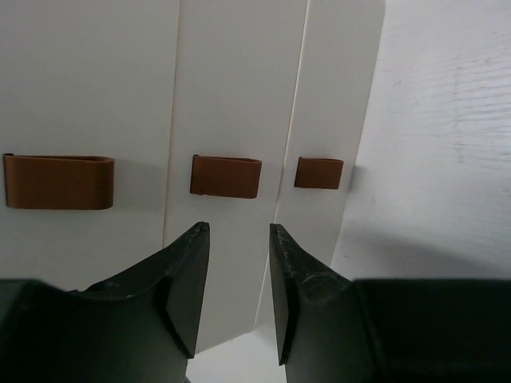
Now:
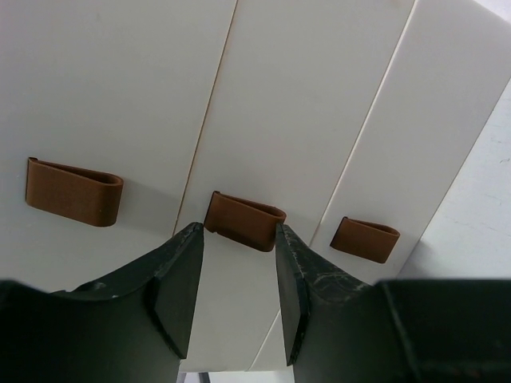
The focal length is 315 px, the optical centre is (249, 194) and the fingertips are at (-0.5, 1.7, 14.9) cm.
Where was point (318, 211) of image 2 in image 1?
[280, 156]
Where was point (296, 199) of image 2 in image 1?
[262, 148]
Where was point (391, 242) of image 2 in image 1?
[338, 168]
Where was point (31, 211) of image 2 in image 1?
[18, 213]
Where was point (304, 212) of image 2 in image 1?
[270, 159]
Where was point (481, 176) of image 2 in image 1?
[385, 100]
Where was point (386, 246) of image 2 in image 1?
[335, 174]
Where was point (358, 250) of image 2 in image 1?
[316, 183]
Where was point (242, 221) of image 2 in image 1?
[226, 176]
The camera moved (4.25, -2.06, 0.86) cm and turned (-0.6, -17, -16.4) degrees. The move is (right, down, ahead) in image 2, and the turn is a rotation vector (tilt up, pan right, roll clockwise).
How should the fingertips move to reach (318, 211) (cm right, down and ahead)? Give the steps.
Match in image 1: (280, 156)
Lens distortion: small
Corrected for the turn = (280, 156) rotated by (0.6, 17, 16.4) degrees = (390, 175)
Disparity in x = 390 - 318 = 72 px
Pixels from centre = 390 - 249 = 141 px
Depth = (focal length * move right - pixels from centre * move ahead) / disparity = (315 * 4.25 - 141 * 0.86) / 72 = (1338.75 - 121.26) / 72 = 1217.49 / 72 = 16.9 cm
Right of the camera = (x - centre x) * depth / focal length = (318 - 249) * 16.9 / 315 = 3.7 cm
Down from the camera = (y - centre y) * depth / focal length = (211 - 194) * 16.9 / 315 = 0.9 cm
From the fingertips = (right, down, depth) - fingertips = (3.7, 0.9, 16.9) - (-0.5, 1.7, 14.9) = (4.2, -0.8, 2.0) cm
Would closing now pinch that exact spot? no
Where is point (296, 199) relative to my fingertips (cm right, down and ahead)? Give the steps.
Match in image 1: (262, 148)
Lens distortion: small
Corrected for the turn = (262, 148) rotated by (0.6, 17, 16.4) degrees = (373, 161)
Disparity in x = 373 - 296 = 77 px
Pixels from centre = 373 - 249 = 124 px
Depth = (focal length * move right - pixels from centre * move ahead) / disparity = (315 * 4.25 - 124 * 0.86) / 77 = (1338.75 - 106.64) / 77 = 1232.11 / 77 = 16.0 cm
Right of the camera = (x - centre x) * depth / focal length = (296 - 249) * 16.0 / 315 = 2.4 cm
Down from the camera = (y - centre y) * depth / focal length = (199 - 194) * 16.0 / 315 = 0.3 cm
From the fingertips = (right, down, depth) - fingertips = (2.4, 0.3, 16.0) - (-0.5, 1.7, 14.9) = (2.9, -1.4, 1.1) cm
Would closing now pinch that exact spot? no
